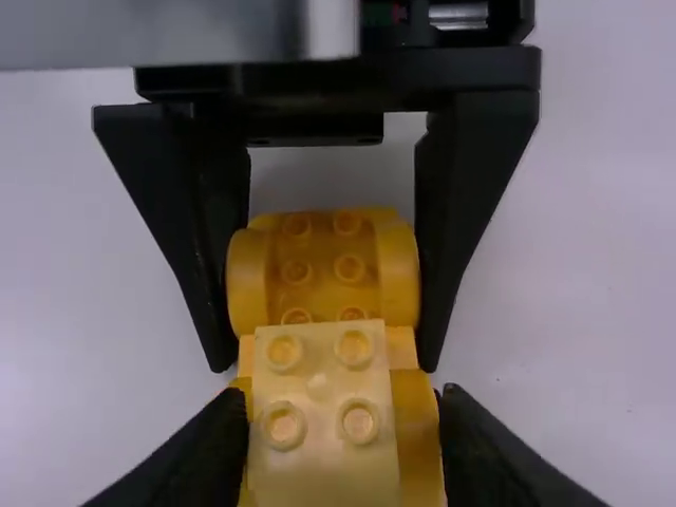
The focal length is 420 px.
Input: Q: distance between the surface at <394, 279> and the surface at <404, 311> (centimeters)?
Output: 0.9 centimeters
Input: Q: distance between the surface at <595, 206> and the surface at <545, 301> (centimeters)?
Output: 4.8 centimeters
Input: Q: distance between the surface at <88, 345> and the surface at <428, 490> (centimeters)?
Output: 11.9 centimeters
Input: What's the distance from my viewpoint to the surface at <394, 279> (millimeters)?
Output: 111 millimeters
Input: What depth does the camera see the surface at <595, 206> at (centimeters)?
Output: 16.1 centimeters
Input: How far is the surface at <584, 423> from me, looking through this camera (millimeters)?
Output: 126 millimeters
